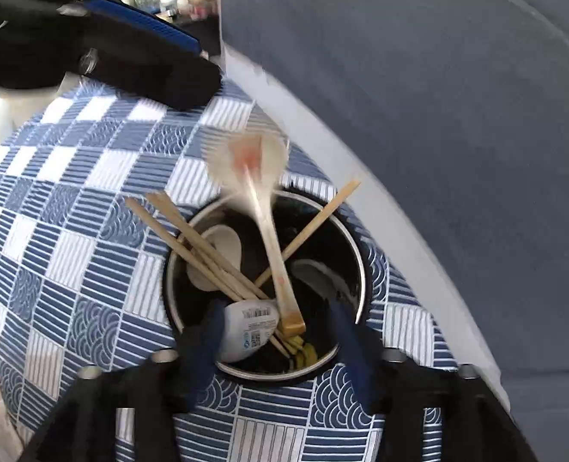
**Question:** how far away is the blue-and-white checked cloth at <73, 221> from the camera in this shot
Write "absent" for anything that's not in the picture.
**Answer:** About 28.8 cm.

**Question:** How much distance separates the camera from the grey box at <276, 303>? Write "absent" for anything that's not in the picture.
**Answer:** absent

